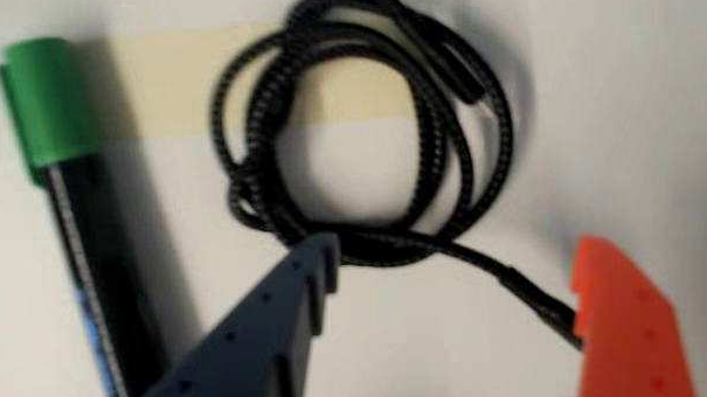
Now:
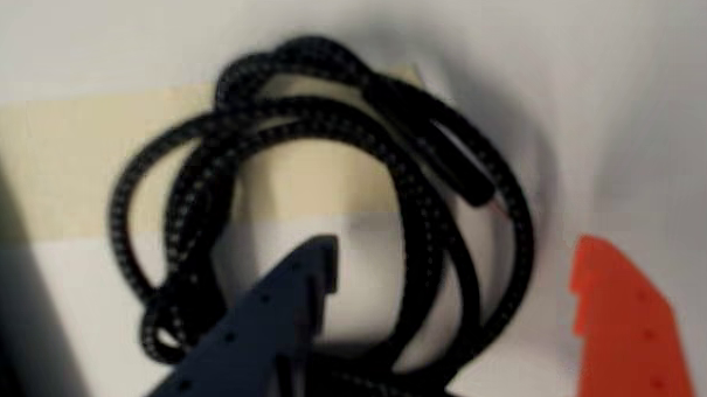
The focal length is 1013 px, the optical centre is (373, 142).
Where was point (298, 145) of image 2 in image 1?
[344, 62]
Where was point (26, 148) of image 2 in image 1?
[157, 56]
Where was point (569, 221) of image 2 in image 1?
[550, 130]
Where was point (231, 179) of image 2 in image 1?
[295, 82]
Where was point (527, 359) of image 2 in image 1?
[517, 245]
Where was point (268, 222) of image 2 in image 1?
[321, 121]
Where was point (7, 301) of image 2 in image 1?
[135, 172]
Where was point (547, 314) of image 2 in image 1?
[534, 208]
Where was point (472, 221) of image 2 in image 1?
[474, 128]
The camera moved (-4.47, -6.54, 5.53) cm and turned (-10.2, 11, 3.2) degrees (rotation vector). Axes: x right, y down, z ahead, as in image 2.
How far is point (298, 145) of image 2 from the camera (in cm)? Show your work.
Match in image 1: (344, 62)
Lens distortion: small
With the camera's turn undone = (344, 62) rotated by (10.2, -11, -3.2) degrees = (131, -121)
Parallax in y = -121 - 145 = -266 px
Pixels from centre = -121 - 142 = -263 px
Depth = (focal length * move down - pixels from centre * move ahead) / parallax = (1013 * (-6.54) - (-263) * 5.53) / (-266) = (-6625.02 - (-1454.39)) / (-266) = -5170.63 / (-266) = 19.4 cm
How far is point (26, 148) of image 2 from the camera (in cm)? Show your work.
Match in image 1: (157, 56)
Lens distortion: small
With the camera's turn undone = (157, 56) rotated by (10.2, -11, -3.2) degrees = (-79, -123)
Parallax in y = -123 - 148 = -271 px
Pixels from centre = -123 - 142 = -265 px
Depth = (focal length * move down - pixels from centre * move ahead) / parallax = (1013 * (-6.54) - (-265) * 5.53) / (-271) = (-6625.02 - (-1465.45)) / (-271) = -5159.57 / (-271) = 19.0 cm
